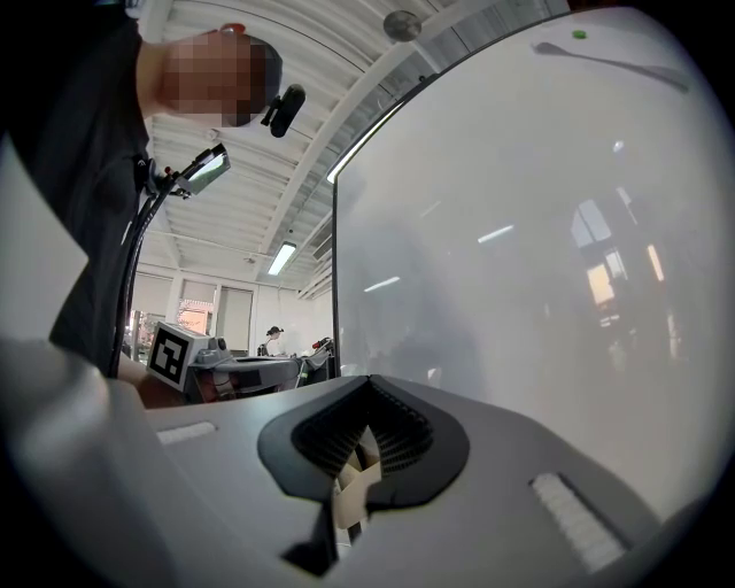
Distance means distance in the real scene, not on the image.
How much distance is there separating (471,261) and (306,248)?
3.170m

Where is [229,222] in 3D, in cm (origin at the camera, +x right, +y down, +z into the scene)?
(-211.1, -103.1, 208.0)

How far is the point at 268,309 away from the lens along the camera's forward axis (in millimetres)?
4058

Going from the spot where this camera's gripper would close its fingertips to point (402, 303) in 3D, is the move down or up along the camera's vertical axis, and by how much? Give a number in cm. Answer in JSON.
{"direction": "up", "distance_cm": 3.4}

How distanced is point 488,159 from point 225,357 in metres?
0.443

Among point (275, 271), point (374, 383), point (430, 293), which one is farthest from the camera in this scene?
point (275, 271)

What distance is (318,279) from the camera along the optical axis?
369.6cm

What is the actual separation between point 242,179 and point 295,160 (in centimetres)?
69.3

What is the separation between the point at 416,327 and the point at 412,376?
67 mm

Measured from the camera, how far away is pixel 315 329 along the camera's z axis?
14.637ft

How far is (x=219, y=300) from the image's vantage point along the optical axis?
341.9 centimetres

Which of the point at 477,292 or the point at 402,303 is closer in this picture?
the point at 477,292

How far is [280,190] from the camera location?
70.88 inches

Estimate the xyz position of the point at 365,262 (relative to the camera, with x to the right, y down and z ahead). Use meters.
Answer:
(-0.008, -0.056, 0.334)

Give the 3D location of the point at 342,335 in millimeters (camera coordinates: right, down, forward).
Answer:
(-57, 94, 353)

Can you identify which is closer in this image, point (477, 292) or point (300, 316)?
point (477, 292)

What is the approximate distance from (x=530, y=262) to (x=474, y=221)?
8.2cm

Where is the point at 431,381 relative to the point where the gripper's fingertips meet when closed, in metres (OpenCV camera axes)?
(0.084, 0.062, 0.092)

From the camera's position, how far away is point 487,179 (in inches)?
6.80

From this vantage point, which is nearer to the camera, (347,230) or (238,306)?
(347,230)

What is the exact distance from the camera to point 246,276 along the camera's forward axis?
367.2 centimetres

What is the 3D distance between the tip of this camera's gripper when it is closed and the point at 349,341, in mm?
236

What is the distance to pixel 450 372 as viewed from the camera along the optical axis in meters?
0.182

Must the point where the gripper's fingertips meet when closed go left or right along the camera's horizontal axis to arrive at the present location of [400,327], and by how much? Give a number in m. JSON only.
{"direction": "right", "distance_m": 0.052}

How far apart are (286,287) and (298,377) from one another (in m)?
4.671

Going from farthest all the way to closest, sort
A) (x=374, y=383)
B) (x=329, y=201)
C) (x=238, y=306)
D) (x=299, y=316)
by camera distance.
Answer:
1. (x=299, y=316)
2. (x=238, y=306)
3. (x=329, y=201)
4. (x=374, y=383)

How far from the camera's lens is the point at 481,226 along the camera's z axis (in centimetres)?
17.8
